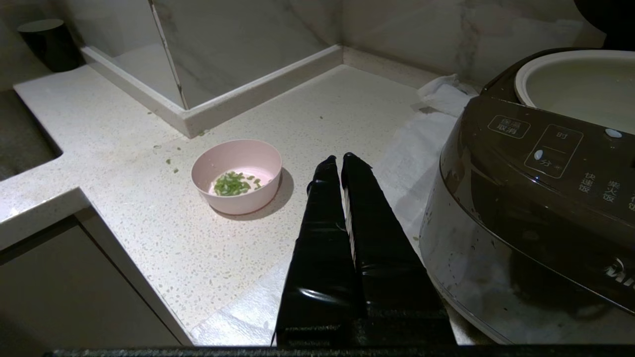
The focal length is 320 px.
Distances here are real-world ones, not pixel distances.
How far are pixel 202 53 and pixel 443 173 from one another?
0.433 metres

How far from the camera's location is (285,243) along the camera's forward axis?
37.9 centimetres

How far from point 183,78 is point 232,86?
0.311 ft

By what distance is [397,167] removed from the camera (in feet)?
1.536

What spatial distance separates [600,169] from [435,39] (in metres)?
0.511

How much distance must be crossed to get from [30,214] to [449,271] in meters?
0.531

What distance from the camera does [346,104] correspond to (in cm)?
61.6

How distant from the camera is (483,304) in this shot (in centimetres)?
23.4

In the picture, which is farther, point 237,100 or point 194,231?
point 237,100

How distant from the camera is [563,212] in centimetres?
16.0

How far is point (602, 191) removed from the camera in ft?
0.526

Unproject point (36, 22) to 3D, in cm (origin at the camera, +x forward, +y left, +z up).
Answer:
(72.9, 63.6, 35.9)

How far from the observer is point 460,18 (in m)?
0.552

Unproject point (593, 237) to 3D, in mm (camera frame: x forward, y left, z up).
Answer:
(152, -134, -28)

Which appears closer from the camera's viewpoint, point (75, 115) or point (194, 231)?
point (194, 231)

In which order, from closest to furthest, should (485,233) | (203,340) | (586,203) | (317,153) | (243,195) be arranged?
(586,203) < (485,233) < (203,340) < (243,195) < (317,153)

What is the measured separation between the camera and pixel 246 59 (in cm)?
57.5

